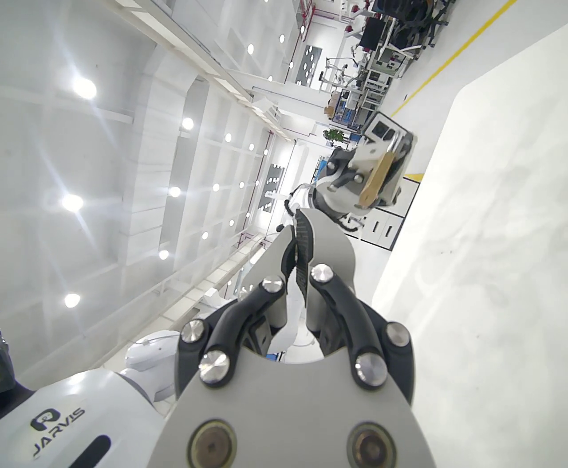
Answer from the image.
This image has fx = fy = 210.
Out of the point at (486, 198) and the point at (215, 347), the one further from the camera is the point at (486, 198).
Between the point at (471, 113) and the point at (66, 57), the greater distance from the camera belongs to the point at (66, 57).
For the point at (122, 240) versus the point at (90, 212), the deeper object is the point at (122, 240).
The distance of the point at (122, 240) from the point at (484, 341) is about 438 centimetres.
